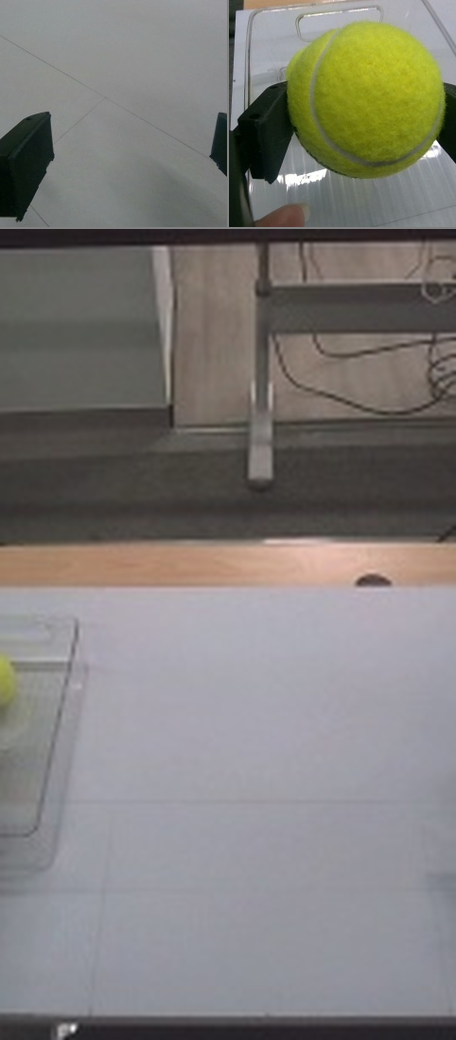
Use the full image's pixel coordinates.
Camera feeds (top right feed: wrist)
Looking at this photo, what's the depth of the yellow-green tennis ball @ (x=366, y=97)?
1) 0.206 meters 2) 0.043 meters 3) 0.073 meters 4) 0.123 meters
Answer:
3
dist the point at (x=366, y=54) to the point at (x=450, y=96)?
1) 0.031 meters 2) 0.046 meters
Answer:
2
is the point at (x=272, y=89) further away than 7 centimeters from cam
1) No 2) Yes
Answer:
2
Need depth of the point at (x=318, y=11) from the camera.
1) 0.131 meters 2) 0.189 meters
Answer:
2
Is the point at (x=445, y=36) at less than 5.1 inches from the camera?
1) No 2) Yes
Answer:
1
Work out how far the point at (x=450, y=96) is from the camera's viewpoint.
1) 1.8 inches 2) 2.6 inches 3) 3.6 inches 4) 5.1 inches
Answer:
3
